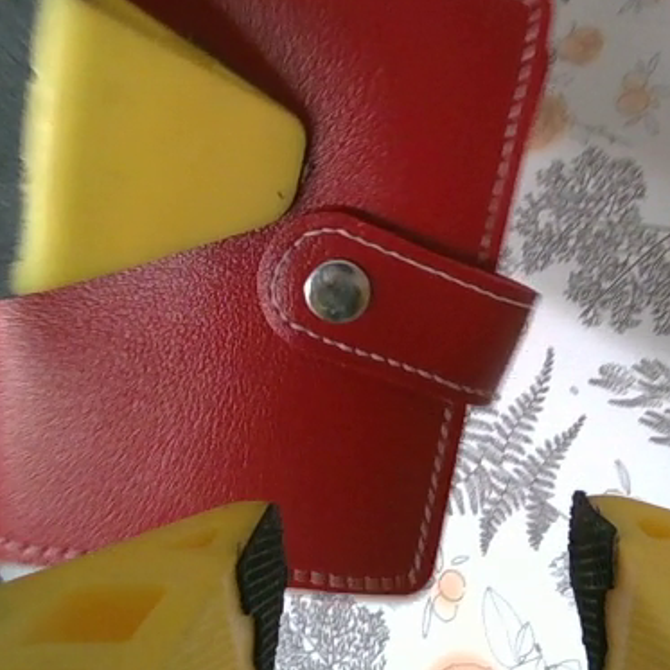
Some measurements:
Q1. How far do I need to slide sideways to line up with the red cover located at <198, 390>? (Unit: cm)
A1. left 3.6 cm

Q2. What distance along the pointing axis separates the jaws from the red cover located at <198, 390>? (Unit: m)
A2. approximately 0.022 m

